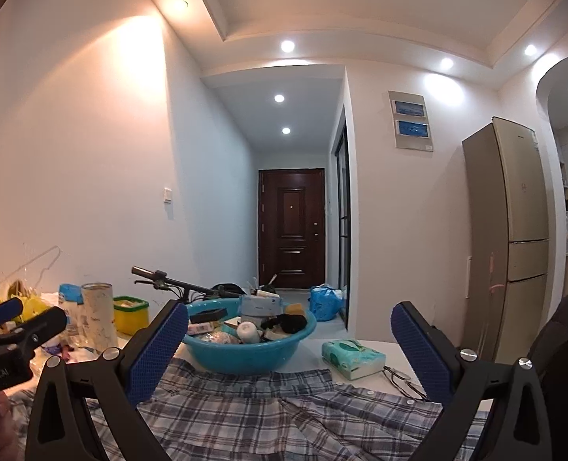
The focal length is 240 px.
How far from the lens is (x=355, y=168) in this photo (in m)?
1.621

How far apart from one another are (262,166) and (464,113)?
3.438 meters

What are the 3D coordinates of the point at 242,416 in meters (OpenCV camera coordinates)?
(-0.066, 0.290, 0.295)

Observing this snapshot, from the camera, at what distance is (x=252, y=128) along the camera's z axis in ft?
10.326

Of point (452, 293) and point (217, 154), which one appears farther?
point (217, 154)

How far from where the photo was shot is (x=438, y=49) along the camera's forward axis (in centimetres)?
123.1

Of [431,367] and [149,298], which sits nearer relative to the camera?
[431,367]

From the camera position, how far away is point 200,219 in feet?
6.616

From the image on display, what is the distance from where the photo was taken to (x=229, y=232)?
2744 mm

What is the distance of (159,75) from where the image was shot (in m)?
1.161

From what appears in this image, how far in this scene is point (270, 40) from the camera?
141.9cm

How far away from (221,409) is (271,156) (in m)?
4.316

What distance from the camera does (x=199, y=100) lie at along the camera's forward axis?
5.944ft

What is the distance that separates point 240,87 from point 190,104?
66.7 cm

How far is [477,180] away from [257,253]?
3.569 m

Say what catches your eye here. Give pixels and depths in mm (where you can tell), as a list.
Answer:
- green tissue pack (352, 358): 413 mm
- fridge (522, 225)
- blue plastic basin (246, 353): 384 mm
- spread plaid shirt (289, 414): 299 mm

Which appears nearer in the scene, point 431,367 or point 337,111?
point 431,367

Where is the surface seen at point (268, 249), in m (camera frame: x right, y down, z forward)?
(-0.275, 0.344, 4.323)
